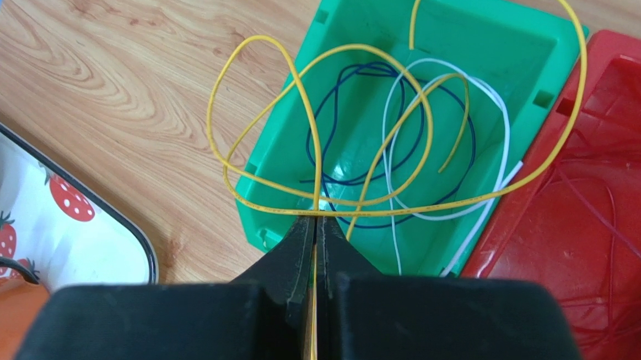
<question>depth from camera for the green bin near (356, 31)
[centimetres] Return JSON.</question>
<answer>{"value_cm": 20.6}</answer>
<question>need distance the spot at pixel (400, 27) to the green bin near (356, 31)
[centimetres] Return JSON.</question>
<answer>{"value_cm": 2.9}</answer>
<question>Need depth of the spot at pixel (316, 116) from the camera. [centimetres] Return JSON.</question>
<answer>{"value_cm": 21.8}</answer>
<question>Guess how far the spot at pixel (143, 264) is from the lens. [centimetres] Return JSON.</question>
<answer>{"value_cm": 30.2}</answer>
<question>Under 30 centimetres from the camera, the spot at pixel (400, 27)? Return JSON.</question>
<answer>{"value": true}</answer>
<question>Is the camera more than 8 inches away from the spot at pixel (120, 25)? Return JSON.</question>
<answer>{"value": true}</answer>
